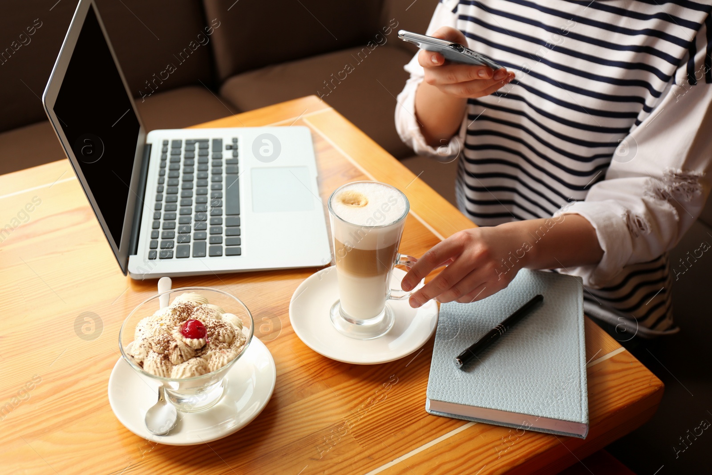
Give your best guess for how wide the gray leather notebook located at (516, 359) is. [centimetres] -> Somewhere near 14.7 cm.
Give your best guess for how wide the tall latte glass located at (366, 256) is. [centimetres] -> Somewhere near 8.0 cm.
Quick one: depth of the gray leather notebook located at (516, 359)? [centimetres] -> The depth is 68.5 cm.
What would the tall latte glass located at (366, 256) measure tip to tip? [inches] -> around 6.2 in
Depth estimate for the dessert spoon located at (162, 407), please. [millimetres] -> 628 mm.
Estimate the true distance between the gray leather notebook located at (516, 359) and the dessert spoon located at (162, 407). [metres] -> roughly 0.339 m
